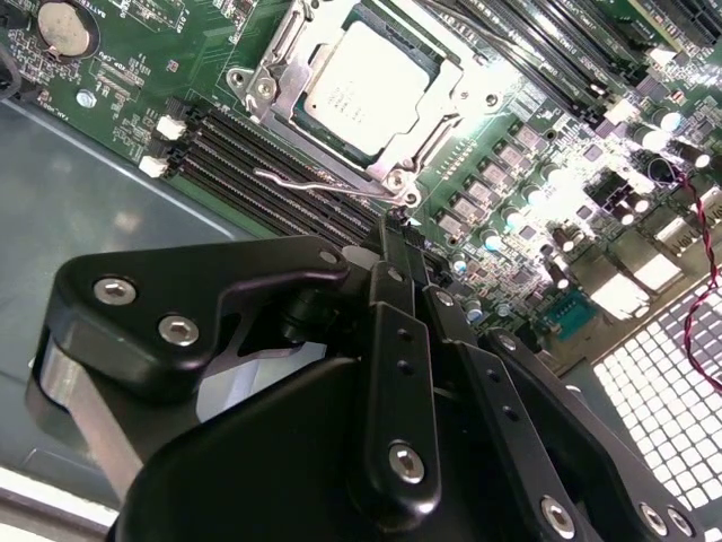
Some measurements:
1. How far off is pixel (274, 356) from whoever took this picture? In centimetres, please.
Roughly 11.0 centimetres
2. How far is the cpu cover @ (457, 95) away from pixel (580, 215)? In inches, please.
Roughly 3.4 inches
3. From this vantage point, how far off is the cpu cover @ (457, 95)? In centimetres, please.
Roughly 18.6 centimetres
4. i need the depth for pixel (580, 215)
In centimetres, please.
Roughly 21.6 centimetres
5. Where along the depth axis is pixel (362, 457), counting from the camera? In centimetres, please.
Roughly 6.4 centimetres
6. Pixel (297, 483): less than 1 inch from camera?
Nope
